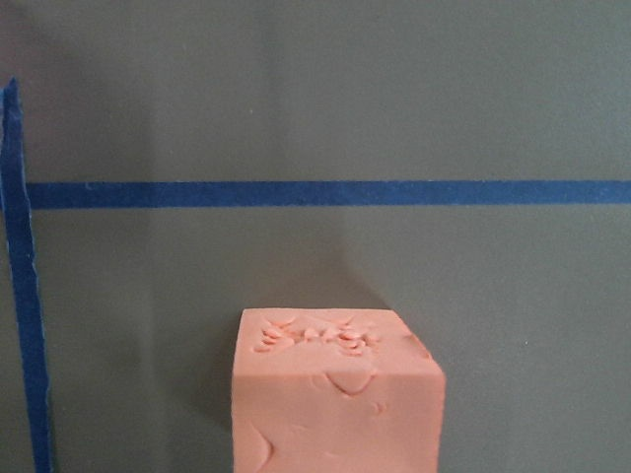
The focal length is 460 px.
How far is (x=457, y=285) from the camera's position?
7.48 inches

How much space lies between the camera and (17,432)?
0.181 metres

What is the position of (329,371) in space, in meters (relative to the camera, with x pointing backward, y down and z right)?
(-0.129, 0.038, 0.004)

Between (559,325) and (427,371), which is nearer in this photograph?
(427,371)

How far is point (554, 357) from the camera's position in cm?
20.0

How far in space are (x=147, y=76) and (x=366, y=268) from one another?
0.109 metres

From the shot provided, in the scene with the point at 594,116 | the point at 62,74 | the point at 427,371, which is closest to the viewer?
the point at 427,371

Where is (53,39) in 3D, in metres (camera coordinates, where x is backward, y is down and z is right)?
(-0.159, -0.069, -0.091)

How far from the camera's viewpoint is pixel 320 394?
12.8cm

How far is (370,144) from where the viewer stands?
0.176 metres

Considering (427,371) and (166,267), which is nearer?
(427,371)

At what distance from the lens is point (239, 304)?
182 millimetres

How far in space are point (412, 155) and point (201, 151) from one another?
0.265ft

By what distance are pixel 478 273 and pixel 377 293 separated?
4.3cm

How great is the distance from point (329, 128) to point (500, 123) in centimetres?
6.8

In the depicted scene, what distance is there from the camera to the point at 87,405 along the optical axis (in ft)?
0.599

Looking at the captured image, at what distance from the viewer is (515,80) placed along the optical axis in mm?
178

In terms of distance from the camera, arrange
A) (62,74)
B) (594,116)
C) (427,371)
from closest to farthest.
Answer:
(427,371) → (62,74) → (594,116)

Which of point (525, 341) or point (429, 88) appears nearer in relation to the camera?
point (429, 88)

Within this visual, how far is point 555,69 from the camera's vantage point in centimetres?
17.9

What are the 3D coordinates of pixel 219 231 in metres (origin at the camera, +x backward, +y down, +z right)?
(-0.176, -0.003, -0.037)

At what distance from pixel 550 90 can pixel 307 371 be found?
0.144 meters

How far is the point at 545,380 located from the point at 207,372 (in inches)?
5.78
